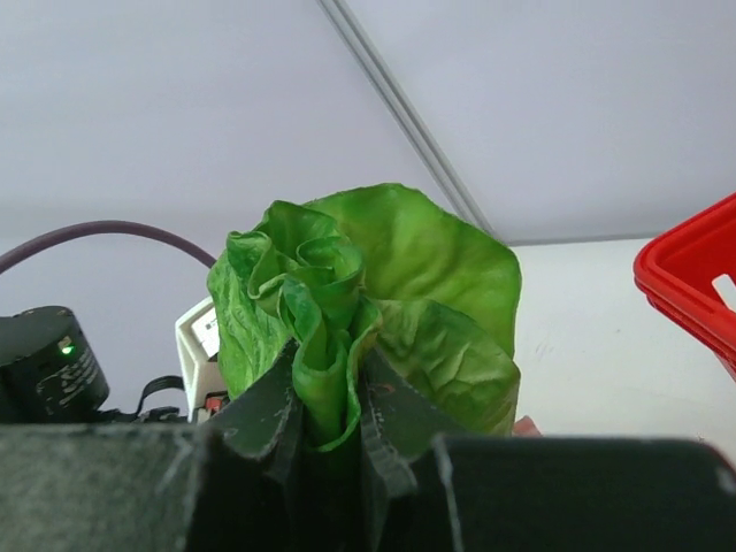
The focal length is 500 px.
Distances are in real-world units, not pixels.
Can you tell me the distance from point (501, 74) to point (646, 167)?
236mm

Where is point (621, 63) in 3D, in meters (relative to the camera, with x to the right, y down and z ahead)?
(0.300, -0.253, 0.604)

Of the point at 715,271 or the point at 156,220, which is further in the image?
the point at 156,220

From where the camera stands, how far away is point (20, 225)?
659mm

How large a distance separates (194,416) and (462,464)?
24.1cm

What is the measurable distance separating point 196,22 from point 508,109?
1.640ft

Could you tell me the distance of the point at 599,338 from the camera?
60.3cm

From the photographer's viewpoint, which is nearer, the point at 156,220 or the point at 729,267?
the point at 729,267

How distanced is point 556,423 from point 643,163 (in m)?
0.374

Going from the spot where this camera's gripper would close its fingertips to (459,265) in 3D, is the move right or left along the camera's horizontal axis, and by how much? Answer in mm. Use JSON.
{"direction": "right", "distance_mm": 38}

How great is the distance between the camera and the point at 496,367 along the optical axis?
0.427ft

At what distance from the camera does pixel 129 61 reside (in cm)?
70.6

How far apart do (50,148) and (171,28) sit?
25.7 cm

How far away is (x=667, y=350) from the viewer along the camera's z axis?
531 mm

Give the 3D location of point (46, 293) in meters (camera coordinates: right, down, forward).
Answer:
(-0.473, 0.026, 0.686)

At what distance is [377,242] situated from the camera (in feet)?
0.461

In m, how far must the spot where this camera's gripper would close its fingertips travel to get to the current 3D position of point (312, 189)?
0.727

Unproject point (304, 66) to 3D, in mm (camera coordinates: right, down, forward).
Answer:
(-111, -356, 827)

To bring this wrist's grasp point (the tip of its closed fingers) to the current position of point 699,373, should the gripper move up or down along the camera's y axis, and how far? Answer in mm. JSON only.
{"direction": "down", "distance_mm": 75}

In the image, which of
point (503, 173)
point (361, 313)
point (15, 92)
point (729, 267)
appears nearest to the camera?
point (361, 313)

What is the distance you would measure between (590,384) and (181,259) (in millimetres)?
599

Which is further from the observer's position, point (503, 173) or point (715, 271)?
point (503, 173)

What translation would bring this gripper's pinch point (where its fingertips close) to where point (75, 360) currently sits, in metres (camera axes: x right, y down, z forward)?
(-0.135, 0.025, 0.087)

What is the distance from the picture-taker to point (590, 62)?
0.629 meters

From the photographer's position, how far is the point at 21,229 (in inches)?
26.00

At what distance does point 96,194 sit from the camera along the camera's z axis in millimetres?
698

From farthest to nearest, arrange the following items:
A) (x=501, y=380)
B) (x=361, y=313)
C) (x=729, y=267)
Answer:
1. (x=729, y=267)
2. (x=501, y=380)
3. (x=361, y=313)
